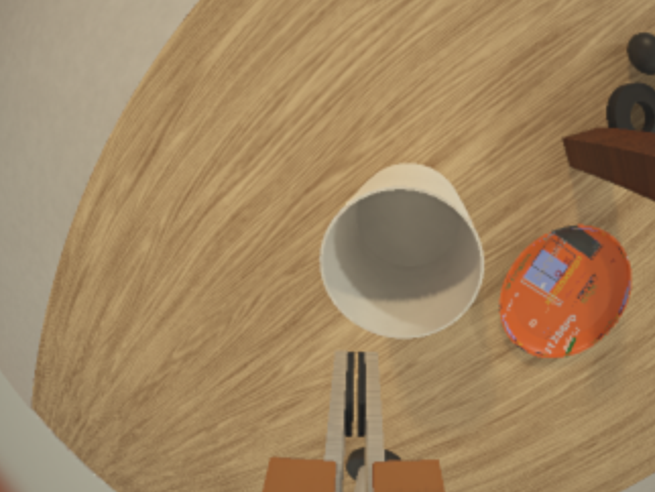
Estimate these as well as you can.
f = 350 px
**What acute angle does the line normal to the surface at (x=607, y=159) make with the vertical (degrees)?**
90

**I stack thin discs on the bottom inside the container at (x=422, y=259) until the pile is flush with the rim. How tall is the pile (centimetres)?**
12.4

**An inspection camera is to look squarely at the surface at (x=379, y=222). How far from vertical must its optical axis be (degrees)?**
0

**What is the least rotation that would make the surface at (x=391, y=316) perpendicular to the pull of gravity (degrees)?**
90

